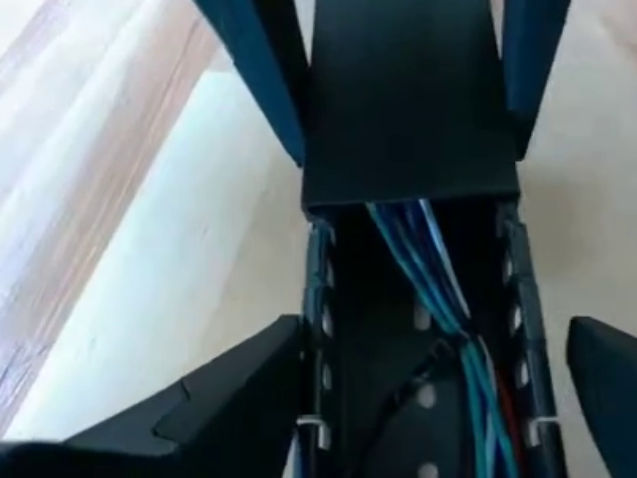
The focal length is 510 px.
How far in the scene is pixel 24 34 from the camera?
263mm

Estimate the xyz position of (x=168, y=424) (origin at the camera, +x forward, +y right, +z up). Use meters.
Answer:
(0.064, -0.018, -0.022)

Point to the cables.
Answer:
(437, 298)

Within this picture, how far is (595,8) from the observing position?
0.675ft

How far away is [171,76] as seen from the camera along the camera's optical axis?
0.232 metres

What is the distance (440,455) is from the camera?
0.122 metres

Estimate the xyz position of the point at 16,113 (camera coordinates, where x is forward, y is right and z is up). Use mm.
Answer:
(237, -127, 53)

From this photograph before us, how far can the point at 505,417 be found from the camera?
114mm

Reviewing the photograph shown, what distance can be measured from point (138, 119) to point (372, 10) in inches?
4.95

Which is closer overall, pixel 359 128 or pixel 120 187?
pixel 359 128

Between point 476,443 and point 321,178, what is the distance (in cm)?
7.3

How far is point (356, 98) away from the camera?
4.78 inches

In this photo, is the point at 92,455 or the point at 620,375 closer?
the point at 92,455

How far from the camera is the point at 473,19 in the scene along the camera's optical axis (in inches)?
4.90

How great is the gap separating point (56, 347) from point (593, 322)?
16.2cm

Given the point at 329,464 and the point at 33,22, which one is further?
the point at 33,22

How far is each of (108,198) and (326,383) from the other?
0.133m

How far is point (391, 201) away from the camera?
109 mm
